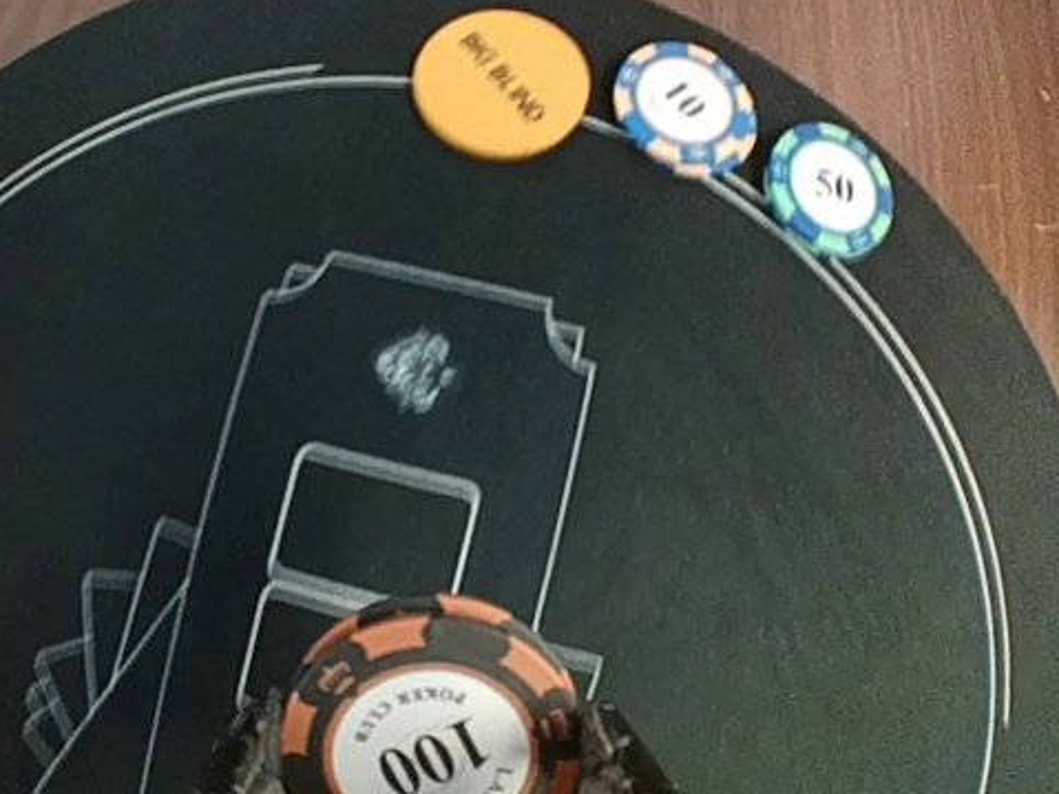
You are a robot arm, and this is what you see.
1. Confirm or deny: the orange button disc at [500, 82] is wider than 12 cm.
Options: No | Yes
No
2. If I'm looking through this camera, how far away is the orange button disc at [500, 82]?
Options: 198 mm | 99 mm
198 mm
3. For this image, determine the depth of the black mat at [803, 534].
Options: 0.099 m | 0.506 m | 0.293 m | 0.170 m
0.170 m
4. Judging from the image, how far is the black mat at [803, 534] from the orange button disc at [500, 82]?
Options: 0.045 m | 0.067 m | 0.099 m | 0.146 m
0.146 m
